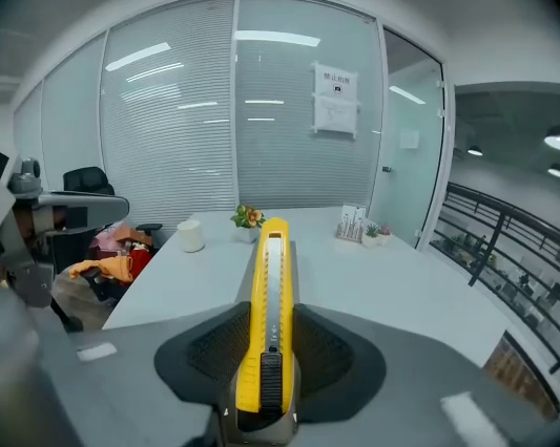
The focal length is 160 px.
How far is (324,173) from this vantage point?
1065mm

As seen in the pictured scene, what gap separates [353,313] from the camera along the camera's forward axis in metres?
0.293

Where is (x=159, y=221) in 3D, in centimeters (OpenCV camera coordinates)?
(-91.4, -1.8, 103.0)

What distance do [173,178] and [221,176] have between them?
0.334m

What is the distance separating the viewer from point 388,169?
1227 millimetres

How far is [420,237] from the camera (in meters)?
1.454

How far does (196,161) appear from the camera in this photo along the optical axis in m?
0.922

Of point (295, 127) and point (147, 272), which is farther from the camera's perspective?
point (295, 127)

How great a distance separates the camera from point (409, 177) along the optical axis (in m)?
1.224

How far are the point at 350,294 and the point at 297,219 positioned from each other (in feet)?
1.598

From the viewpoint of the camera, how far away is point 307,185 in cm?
108.6

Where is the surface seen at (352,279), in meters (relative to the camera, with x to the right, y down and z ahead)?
(0.195, 0.149, 0.390)

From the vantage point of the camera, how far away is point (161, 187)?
941 millimetres

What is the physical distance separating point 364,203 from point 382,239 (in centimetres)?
75.0

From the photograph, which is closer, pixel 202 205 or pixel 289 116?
pixel 289 116

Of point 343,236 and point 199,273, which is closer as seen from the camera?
point 199,273

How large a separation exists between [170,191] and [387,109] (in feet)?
5.426

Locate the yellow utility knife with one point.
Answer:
(270, 278)
